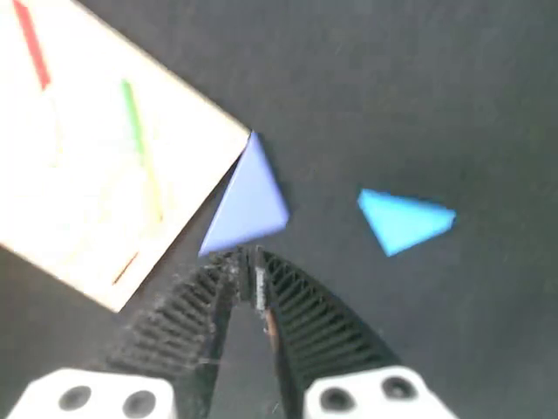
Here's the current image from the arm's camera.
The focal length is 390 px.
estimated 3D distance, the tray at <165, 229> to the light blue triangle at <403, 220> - 12.3 cm
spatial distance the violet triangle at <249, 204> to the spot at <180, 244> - 4.4 cm
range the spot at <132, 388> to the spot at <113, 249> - 14.7 cm
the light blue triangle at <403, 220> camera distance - 20.5 cm
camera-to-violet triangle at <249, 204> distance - 20.2 cm
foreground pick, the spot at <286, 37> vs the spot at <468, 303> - The spot at <286, 37>
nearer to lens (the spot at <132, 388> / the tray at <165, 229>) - The spot at <132, 388>
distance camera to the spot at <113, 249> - 20.9 cm
